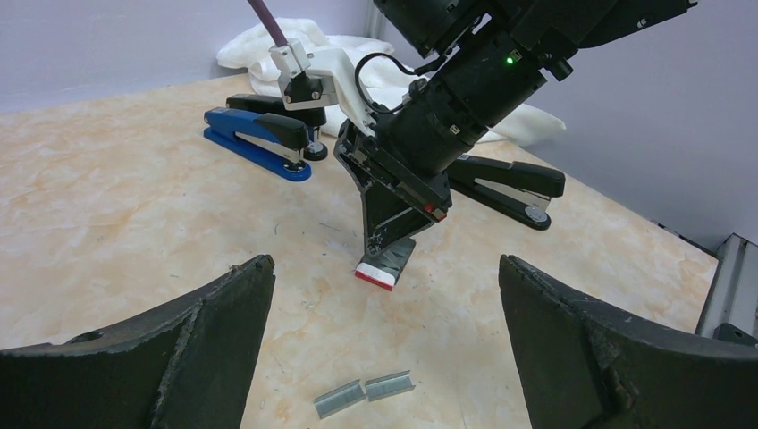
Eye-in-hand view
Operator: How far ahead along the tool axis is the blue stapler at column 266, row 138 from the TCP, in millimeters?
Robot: ~274 mm
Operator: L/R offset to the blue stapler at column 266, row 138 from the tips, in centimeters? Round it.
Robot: left by 14 cm
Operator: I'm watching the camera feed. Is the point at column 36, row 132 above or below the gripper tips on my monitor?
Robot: above
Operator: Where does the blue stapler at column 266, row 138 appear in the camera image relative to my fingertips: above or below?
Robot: above
